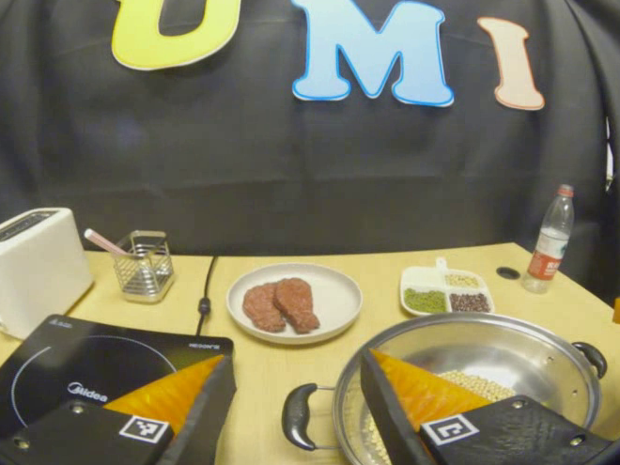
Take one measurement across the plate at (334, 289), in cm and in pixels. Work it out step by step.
Actual size ≈ 21.5 cm
Opposite edges: (226, 303), (361, 303)
Apparent size = 361 - 226 = 135 px
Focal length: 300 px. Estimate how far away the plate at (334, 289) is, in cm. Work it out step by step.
Distance from the camera = focal length * actual size / apparent size = 300 * 21.5 / 135 = 47.8 cm
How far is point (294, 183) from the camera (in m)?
0.644
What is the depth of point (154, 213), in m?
0.634
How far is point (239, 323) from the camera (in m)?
0.396
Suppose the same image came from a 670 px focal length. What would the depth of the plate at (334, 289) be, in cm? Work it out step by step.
Distance from the camera = focal length * actual size / apparent size = 670 * 21.5 / 135 = 106.7 cm
